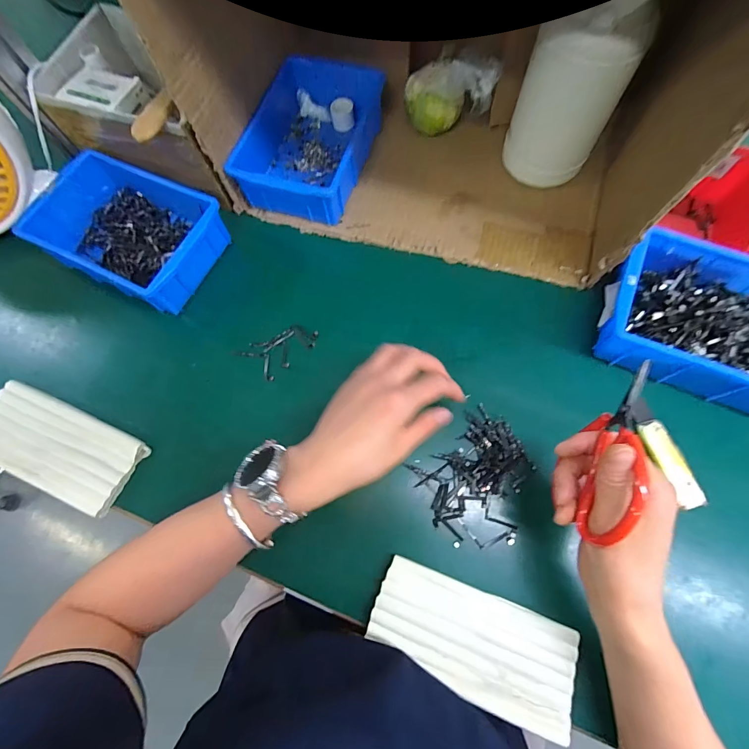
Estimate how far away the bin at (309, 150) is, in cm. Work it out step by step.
Edges: (338, 61), (272, 212)
Real size ~ 20.8 cm
Apparent size = sqrt((338 - 272)**2 + (212 - 61)**2) = 165 px
Focal length ~ 380 px
Depth = focal length * real size / apparent size = 380 * 20.8 / 165 = 47.9 cm
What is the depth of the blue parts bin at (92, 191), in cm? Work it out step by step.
Edges: (49, 187), (213, 267)
Real size ~ 22.0 cm
Apparent size = sqrt((213 - 49)**2 + (267 - 187)**2) = 182 px
Depth = focal length * real size / apparent size = 380 * 22.0 / 182 = 45.9 cm
